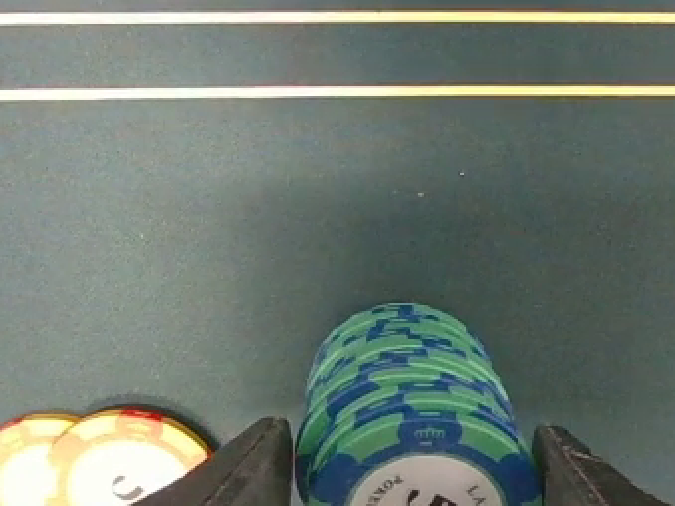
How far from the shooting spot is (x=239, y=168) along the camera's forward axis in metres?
0.16

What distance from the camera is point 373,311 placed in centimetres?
16.2

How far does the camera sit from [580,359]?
0.547 feet

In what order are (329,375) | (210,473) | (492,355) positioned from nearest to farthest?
(210,473) → (329,375) → (492,355)

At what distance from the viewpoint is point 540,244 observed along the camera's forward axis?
159 millimetres

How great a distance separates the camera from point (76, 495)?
0.579 ft

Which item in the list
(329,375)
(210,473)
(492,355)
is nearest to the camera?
(210,473)

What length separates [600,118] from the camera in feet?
0.49

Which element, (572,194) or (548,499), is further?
(572,194)

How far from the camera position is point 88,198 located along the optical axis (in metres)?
0.16

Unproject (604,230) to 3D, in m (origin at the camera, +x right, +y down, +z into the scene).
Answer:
(0.055, -0.005, 0.157)

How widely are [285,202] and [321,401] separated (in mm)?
42

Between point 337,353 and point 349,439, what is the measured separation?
0.03 meters

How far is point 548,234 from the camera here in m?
0.16

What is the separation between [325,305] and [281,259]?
13mm

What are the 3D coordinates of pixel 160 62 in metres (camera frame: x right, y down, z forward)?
(-0.032, -0.034, 0.152)

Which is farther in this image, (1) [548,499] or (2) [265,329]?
(2) [265,329]

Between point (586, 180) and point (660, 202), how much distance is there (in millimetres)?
16

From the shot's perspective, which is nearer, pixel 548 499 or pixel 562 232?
pixel 548 499

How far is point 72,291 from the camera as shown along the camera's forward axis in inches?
6.60

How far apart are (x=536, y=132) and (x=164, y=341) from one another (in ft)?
0.29

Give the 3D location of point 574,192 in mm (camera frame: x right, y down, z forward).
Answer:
(48, -12, 155)
